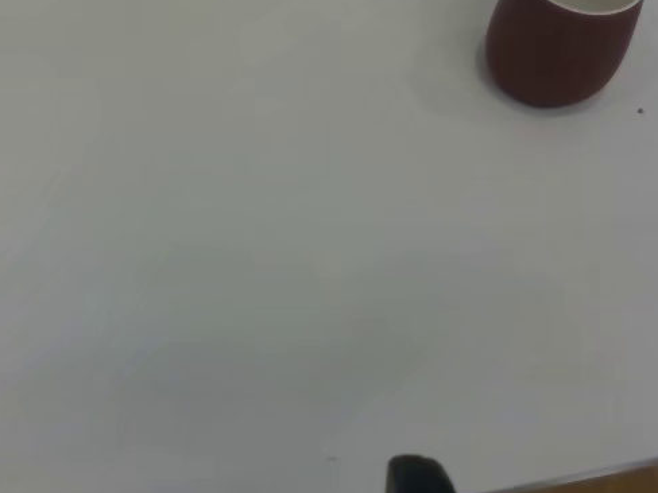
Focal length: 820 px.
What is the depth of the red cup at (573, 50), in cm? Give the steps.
Physical size ≈ 9.4 cm
Edge pixels: (486, 50), (626, 50)
Size in the image = 626 - 486 = 140 px
Depth = focal length * physical size / size in the image = 820 * 9.4 / 140 = 55.1 cm
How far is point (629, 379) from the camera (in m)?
0.509
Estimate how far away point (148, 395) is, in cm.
50.4
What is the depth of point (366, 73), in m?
0.612
